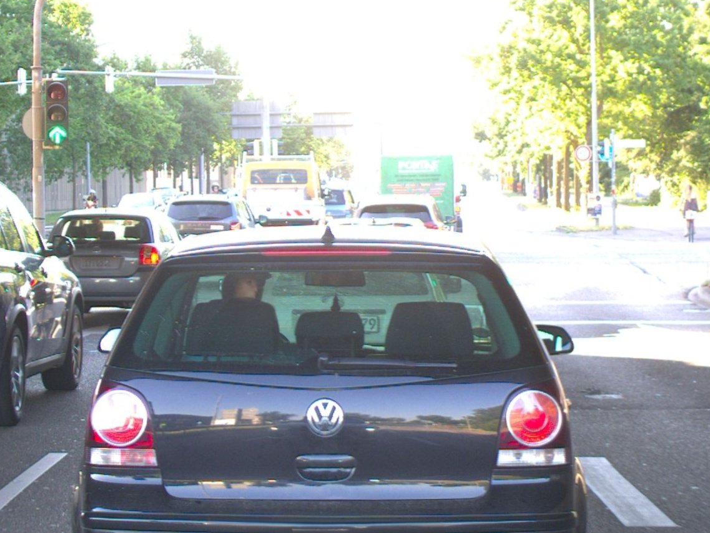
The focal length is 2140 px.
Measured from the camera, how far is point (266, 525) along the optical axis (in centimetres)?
609

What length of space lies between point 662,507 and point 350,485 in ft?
17.8

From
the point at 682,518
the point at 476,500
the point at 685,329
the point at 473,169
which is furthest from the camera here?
the point at 473,169

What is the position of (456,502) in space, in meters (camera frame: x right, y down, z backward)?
(0.29, 0.67, -6.17)

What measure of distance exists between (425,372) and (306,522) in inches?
22.0

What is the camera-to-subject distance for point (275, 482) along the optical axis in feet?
20.1

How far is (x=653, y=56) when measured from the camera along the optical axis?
79623 millimetres

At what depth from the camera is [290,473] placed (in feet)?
20.0

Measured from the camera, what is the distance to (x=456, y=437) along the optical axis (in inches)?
243

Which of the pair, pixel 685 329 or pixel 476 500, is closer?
pixel 476 500

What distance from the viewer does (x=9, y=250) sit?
47.5ft

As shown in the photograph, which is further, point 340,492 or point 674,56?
point 674,56

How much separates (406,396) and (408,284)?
1.22ft

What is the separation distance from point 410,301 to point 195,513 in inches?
34.4

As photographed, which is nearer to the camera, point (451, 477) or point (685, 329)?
point (451, 477)

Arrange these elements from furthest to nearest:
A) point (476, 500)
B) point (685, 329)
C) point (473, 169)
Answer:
1. point (473, 169)
2. point (685, 329)
3. point (476, 500)

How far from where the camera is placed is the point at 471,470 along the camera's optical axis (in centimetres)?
607

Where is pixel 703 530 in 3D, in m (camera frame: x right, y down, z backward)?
(1.66, 1.25, -10.32)

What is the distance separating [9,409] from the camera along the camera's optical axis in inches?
566

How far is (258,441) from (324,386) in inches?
9.6

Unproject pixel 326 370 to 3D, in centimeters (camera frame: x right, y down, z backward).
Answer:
(-8, 30, -614)

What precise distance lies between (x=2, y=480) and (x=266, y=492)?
618cm

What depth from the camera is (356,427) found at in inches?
240
